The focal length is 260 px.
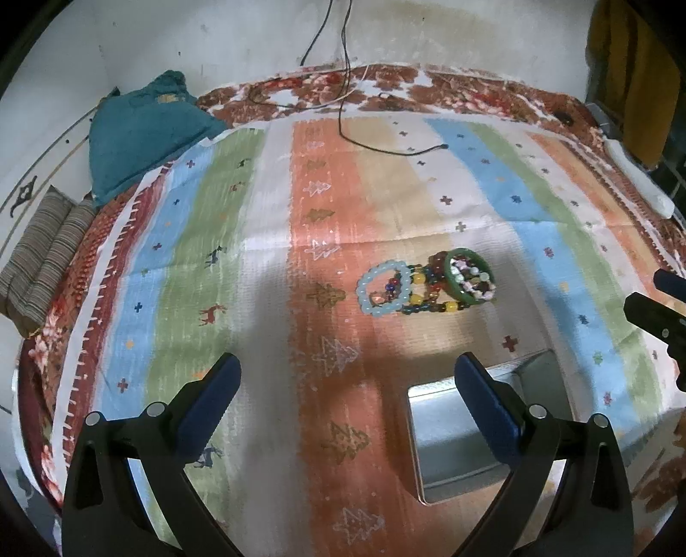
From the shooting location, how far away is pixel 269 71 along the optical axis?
67.4 centimetres

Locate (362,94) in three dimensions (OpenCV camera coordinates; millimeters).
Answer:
(42, -542, 618)

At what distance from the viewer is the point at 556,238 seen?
0.321 metres

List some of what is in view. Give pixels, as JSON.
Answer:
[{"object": "pale blue bead bracelet", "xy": [383, 290]}, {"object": "teal cloth", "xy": [142, 129]}, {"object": "black cable", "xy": [386, 151]}, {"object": "green bangle", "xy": [468, 277]}, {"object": "striped cushion", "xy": [39, 262]}]

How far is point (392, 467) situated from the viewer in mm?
182

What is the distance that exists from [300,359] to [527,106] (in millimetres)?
1049

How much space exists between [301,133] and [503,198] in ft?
1.380

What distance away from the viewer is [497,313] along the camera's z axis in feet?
0.865

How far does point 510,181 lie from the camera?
39.9 centimetres

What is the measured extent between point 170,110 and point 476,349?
34.57 inches

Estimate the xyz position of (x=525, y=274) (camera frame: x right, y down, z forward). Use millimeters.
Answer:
(232, -12, 288)

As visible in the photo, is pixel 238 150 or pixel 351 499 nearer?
pixel 351 499

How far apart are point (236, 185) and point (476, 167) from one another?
0.435 m

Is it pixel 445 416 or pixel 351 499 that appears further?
pixel 445 416

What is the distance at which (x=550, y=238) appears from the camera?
32.0 centimetres

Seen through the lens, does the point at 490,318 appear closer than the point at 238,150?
Yes

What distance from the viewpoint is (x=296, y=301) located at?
0.906ft

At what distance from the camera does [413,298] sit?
0.278 meters
